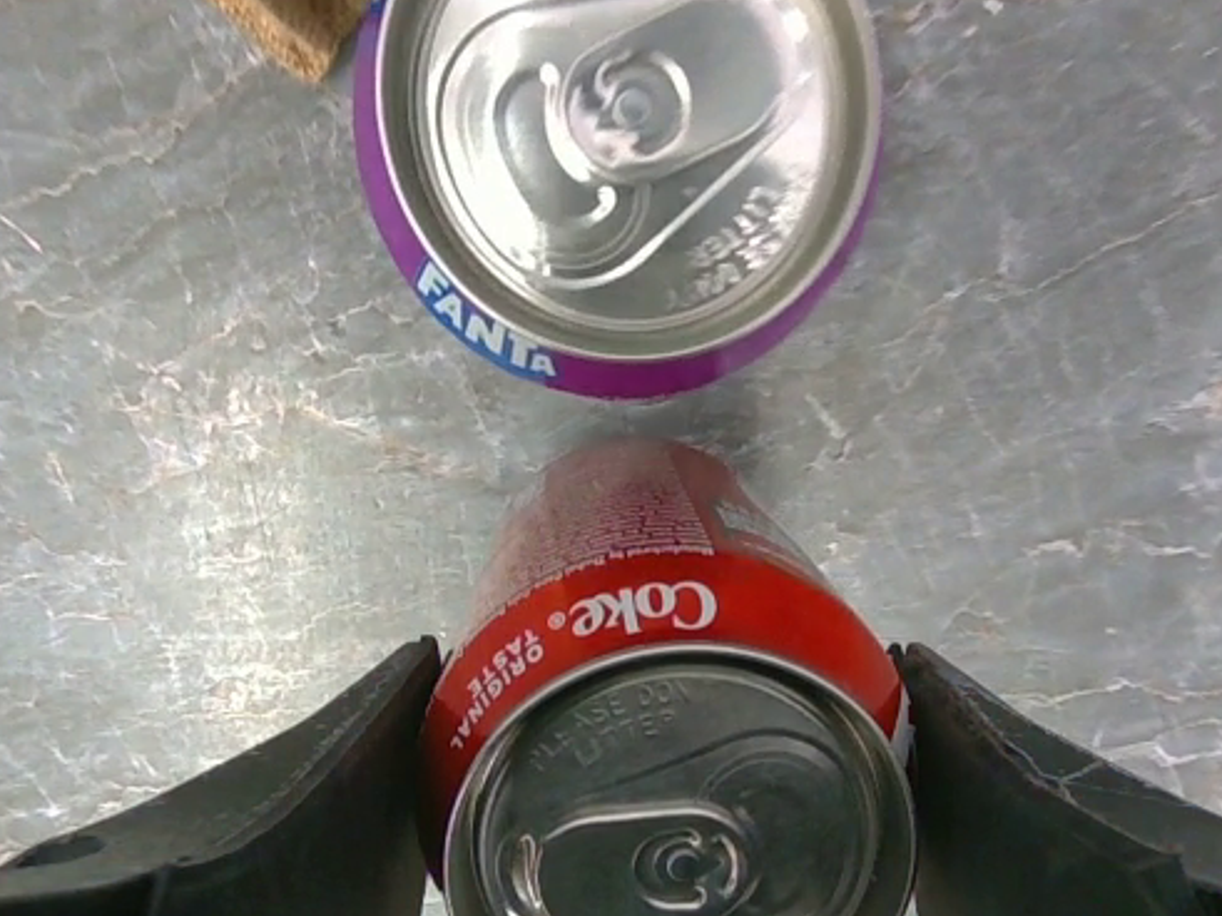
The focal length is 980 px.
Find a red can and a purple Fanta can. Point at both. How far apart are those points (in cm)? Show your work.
Red can: at (665, 728), depth ≈ 10.6 cm
Purple Fanta can: at (620, 160), depth ≈ 10.5 cm
Difference across the image ≈ 6.2 cm
Depth difference = 10.6 - 10.5 = 0.1 cm
Distance = √(difference across the image² + depth difference²) = √(6.2² + 0.1²) = 6.2 cm
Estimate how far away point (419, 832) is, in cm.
12.0
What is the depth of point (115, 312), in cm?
20.9
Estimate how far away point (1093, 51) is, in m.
0.214
